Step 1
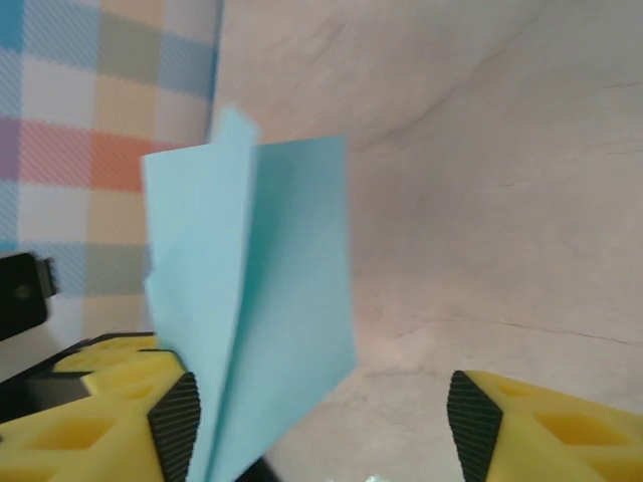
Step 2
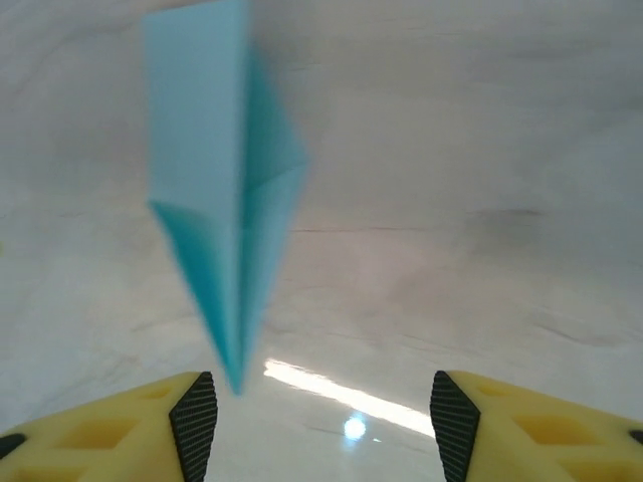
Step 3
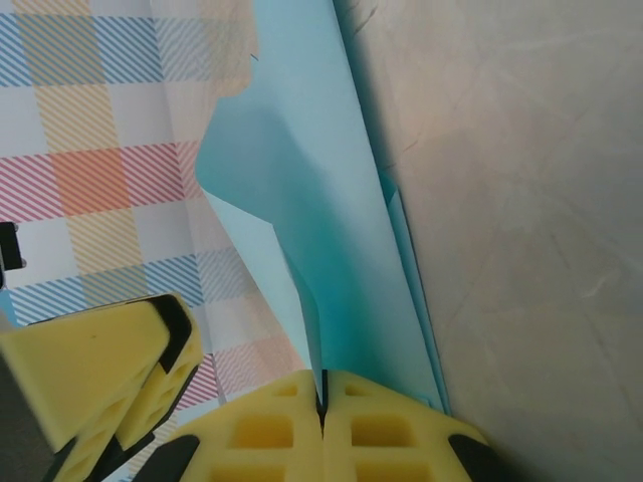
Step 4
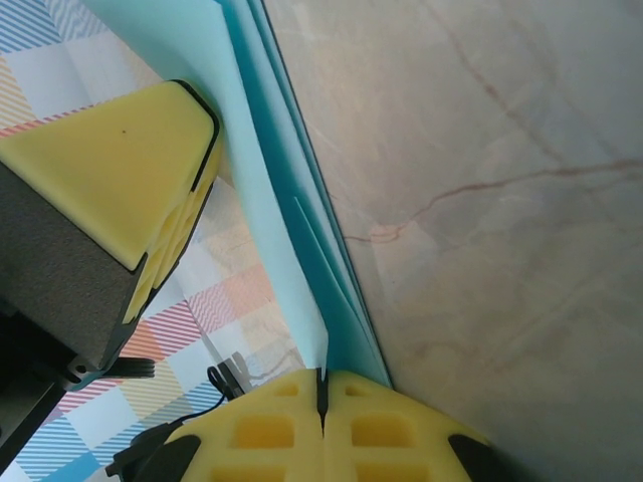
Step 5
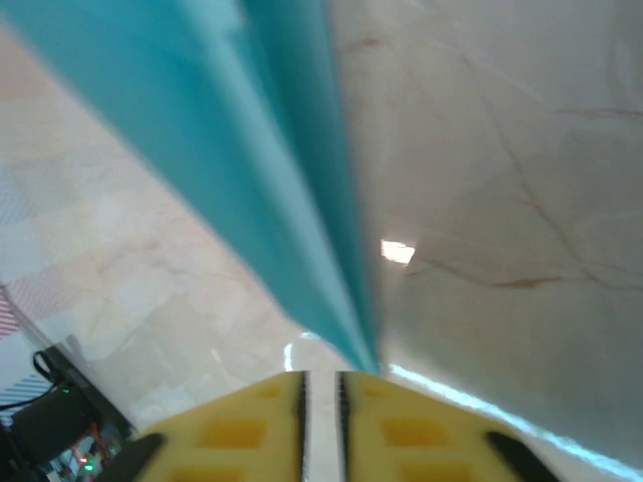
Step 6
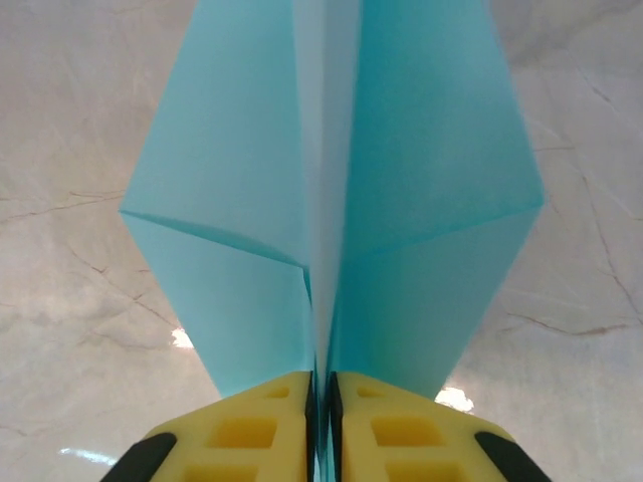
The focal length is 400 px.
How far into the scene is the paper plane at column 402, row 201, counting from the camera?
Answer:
0.108 m
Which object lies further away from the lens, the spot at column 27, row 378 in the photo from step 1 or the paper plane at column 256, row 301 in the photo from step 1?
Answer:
the spot at column 27, row 378 in the photo from step 1
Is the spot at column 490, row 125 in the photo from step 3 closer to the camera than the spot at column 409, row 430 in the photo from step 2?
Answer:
yes
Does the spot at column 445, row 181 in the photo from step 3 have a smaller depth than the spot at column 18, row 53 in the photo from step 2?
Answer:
yes
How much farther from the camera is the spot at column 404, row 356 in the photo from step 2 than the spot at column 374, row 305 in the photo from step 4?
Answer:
0.104 m
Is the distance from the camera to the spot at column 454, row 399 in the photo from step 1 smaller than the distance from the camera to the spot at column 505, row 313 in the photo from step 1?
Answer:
yes
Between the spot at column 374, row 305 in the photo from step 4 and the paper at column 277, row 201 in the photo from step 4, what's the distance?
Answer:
0.030 m
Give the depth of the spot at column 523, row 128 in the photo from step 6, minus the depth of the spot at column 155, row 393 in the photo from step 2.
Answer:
0.023 m
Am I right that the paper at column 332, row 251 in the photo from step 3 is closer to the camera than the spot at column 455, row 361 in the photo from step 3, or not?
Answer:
no
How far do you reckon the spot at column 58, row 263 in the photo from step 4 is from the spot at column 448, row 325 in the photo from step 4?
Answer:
0.079 m
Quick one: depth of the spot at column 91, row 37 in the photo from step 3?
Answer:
0.524 m
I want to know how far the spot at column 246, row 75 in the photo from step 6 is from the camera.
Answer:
0.109 m
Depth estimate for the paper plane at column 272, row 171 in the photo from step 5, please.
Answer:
0.103 m
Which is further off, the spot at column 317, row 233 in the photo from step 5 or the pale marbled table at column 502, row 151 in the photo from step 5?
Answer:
the spot at column 317, row 233 in the photo from step 5
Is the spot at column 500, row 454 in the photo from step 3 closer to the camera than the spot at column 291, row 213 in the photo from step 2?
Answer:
yes
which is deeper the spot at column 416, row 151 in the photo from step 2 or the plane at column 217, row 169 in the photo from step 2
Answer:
the plane at column 217, row 169 in the photo from step 2
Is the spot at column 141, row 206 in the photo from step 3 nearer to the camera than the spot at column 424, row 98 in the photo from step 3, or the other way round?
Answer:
the spot at column 424, row 98 in the photo from step 3
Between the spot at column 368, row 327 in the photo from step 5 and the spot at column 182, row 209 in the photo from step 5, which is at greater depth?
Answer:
the spot at column 182, row 209 in the photo from step 5
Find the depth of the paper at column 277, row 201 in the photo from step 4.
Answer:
0.085 m
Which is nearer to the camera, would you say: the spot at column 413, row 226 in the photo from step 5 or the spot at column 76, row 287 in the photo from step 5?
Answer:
the spot at column 413, row 226 in the photo from step 5
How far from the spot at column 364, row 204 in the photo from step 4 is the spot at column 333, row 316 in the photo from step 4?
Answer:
0.035 m
